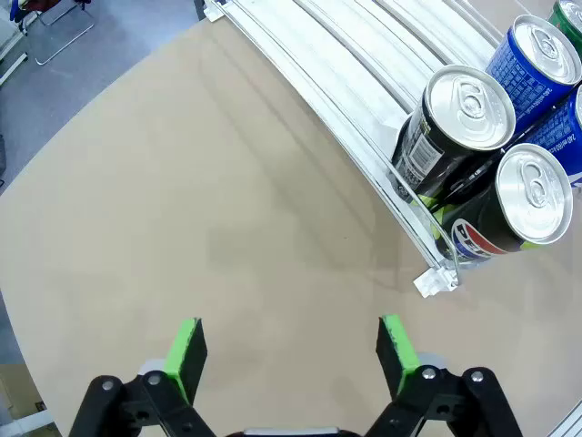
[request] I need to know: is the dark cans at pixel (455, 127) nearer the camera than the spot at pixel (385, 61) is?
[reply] yes
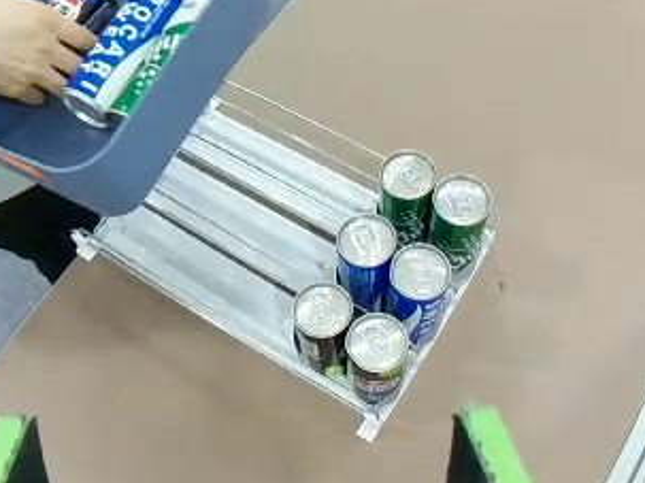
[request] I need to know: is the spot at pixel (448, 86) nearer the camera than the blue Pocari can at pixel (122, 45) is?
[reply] no
